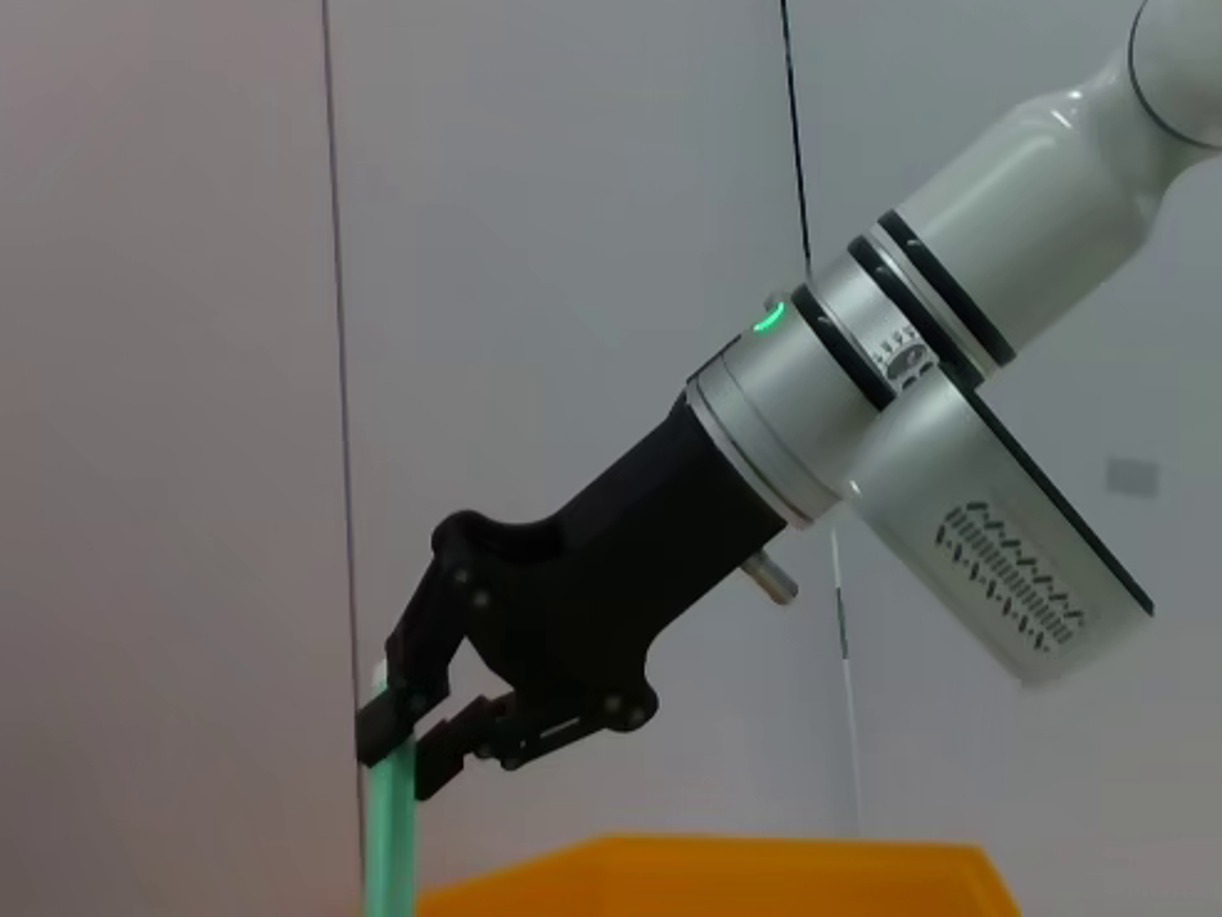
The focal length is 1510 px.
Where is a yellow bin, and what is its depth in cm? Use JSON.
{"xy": [611, 878], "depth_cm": 63.0}
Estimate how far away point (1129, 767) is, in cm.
84.9
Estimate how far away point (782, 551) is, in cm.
90.8
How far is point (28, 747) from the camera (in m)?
0.492
